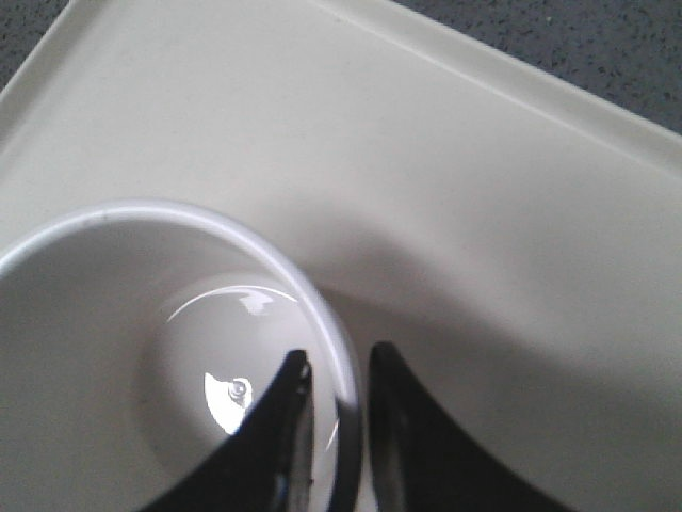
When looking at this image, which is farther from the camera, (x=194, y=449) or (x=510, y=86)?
(x=510, y=86)

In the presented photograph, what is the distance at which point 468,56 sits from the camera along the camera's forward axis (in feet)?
0.656

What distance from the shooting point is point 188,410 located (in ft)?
0.571

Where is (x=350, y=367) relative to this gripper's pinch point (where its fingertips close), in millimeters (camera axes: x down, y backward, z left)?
(-8, 16, 0)

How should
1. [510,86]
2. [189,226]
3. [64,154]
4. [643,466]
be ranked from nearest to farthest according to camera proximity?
[189,226] → [643,466] → [510,86] → [64,154]

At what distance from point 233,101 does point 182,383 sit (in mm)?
111

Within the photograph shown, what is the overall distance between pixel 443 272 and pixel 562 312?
0.041 m

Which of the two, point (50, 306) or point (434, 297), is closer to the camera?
point (50, 306)

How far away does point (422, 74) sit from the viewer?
0.662 ft

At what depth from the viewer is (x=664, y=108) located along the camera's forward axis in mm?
186

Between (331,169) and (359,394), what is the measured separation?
115mm

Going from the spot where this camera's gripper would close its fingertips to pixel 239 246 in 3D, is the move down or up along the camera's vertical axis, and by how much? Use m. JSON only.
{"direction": "up", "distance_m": 0.031}

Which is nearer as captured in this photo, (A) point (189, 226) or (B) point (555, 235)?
(A) point (189, 226)

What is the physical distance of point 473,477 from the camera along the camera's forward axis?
67 mm

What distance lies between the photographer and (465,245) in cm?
18.5

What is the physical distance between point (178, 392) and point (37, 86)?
0.474 feet

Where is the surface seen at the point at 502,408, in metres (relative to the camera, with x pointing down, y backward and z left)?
(0.053, -0.171, -0.051)

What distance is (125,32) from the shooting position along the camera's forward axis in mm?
229

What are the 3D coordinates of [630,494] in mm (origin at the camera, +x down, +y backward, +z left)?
(76, -160, -87)

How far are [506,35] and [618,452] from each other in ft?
0.496

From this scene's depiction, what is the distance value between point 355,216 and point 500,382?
0.076 m

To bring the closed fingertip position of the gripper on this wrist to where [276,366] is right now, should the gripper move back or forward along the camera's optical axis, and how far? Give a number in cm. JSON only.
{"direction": "forward", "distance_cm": 5.9}

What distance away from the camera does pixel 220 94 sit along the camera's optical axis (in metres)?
0.214

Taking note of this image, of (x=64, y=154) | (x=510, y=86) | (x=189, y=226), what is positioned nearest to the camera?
(x=189, y=226)

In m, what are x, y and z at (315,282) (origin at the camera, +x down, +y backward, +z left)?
(0.014, -0.190, 0.011)

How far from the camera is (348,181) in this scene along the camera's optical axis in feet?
0.646

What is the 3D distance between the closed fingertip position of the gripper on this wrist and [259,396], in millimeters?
65
